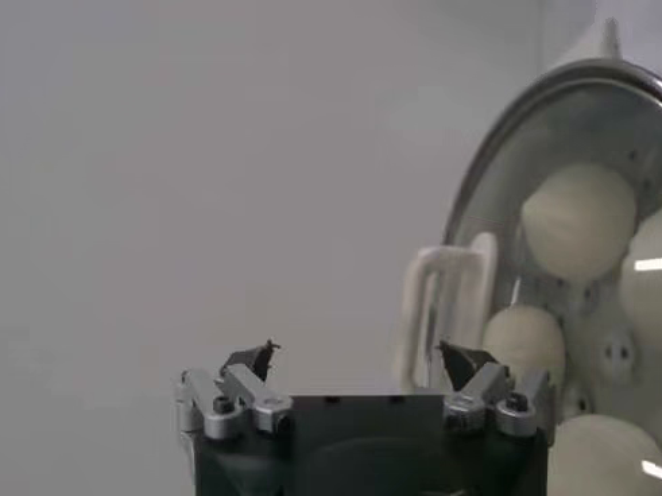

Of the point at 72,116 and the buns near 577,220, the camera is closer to the buns near 577,220.
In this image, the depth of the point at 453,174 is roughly 64 centimetres.
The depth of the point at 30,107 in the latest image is 56 centimetres.
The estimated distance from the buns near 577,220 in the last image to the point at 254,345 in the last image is 41 centimetres.
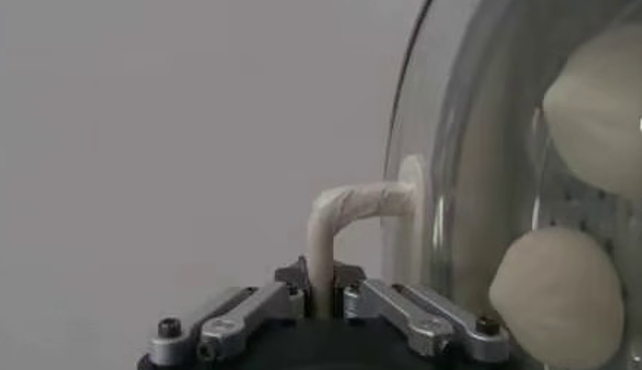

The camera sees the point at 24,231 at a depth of 47 centimetres.
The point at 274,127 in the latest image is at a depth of 54 centimetres.
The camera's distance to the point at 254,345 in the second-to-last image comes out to 56 centimetres.
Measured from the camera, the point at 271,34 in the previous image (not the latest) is 65 centimetres away.
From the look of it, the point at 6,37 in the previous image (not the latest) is 58 centimetres from the camera.
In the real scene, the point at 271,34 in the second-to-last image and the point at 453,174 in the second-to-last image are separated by 34 centimetres, point to point.
